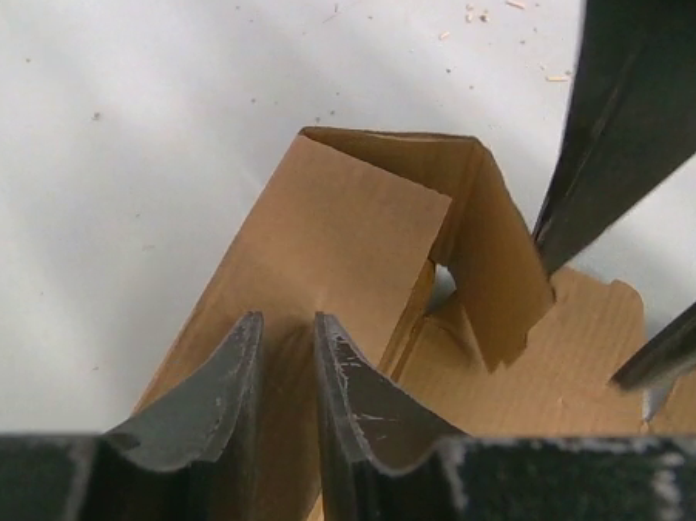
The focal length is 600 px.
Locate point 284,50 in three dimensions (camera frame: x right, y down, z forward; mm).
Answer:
(-32, -107, 301)

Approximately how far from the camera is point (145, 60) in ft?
0.96

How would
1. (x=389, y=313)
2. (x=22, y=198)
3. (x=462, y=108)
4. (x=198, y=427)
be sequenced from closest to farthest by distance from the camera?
(x=198, y=427) < (x=389, y=313) < (x=22, y=198) < (x=462, y=108)

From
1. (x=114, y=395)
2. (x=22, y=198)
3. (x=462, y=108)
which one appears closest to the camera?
(x=114, y=395)

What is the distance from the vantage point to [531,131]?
0.29m

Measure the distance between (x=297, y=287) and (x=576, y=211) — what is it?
0.07 meters

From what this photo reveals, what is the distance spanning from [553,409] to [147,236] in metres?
0.18

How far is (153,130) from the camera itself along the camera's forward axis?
0.910ft

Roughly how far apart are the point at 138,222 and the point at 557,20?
236mm

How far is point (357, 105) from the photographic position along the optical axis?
0.29 meters

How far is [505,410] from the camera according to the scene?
0.761 ft

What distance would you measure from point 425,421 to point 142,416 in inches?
1.59

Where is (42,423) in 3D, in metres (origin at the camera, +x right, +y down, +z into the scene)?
(-0.117, 0.062, 0.221)

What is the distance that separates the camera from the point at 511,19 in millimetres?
317

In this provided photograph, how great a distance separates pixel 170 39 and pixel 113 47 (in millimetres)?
29

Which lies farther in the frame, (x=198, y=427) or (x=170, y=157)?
(x=170, y=157)

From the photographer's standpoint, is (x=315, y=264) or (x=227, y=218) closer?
(x=315, y=264)

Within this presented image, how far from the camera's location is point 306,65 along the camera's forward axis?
11.74 inches

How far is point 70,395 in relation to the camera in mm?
226

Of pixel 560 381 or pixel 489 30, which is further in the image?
pixel 489 30

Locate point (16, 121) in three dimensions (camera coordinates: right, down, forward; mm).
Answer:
(-160, -67, 275)

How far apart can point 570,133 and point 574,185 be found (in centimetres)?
1.3

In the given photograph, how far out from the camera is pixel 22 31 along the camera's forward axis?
0.30 meters
